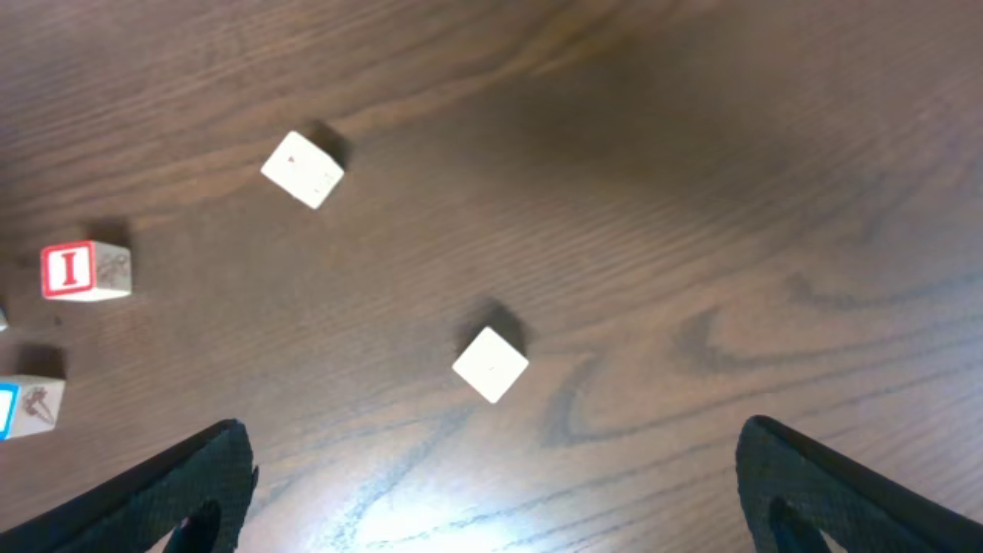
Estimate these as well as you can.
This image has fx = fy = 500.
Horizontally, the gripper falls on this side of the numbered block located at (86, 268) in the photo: right
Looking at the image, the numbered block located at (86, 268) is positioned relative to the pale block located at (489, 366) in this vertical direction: up.
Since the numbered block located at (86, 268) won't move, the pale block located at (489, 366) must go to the left in the image to meet it.
